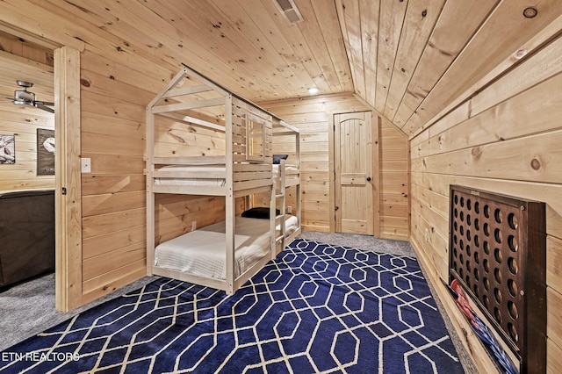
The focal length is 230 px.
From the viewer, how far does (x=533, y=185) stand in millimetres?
850

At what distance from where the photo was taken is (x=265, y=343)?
1433 mm

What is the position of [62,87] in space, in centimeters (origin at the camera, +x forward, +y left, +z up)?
(172, 160, 73)

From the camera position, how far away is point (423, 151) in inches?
100

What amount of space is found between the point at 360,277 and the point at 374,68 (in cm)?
203

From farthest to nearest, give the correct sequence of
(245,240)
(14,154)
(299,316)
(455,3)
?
(14,154) > (245,240) > (299,316) > (455,3)

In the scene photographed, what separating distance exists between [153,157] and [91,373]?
1703mm

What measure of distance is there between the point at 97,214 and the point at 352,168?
3362 millimetres

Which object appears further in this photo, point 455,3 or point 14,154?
point 14,154

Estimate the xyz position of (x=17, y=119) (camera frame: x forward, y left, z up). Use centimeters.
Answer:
(333, 375, 95)

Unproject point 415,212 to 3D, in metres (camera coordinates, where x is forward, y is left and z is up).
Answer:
(3.11, -1.78, -0.33)

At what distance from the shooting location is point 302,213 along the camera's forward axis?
416 centimetres

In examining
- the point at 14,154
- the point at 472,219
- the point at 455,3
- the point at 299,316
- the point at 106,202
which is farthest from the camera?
the point at 14,154

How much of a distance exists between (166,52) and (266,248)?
2.30 meters

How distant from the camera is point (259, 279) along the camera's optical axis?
7.52ft

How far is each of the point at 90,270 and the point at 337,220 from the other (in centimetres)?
325

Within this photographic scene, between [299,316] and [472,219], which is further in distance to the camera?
[299,316]

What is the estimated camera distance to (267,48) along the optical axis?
238cm

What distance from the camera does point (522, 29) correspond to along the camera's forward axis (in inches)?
32.0

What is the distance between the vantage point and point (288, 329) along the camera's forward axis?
61.6 inches

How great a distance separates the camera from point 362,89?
10.7 feet

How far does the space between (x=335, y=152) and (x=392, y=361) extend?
10.1 ft

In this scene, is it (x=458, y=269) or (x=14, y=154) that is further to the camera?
(x=14, y=154)
